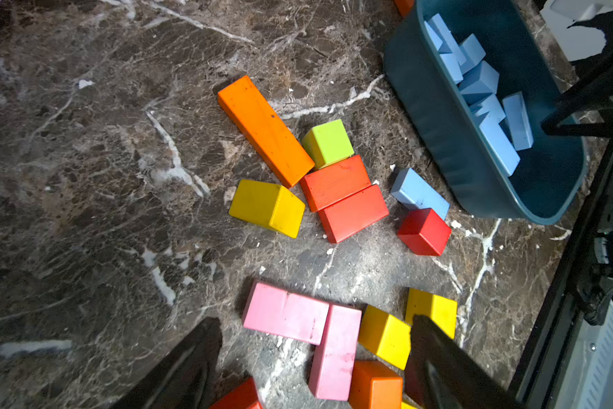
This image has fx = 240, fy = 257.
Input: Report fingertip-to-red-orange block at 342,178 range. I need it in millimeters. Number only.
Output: 128
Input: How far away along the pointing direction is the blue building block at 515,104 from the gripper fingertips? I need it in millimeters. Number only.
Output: 229
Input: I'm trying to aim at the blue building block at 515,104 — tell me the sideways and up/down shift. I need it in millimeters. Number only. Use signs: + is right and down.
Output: (241, -50)
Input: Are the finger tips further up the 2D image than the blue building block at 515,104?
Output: no
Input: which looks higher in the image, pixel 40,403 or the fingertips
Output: the fingertips
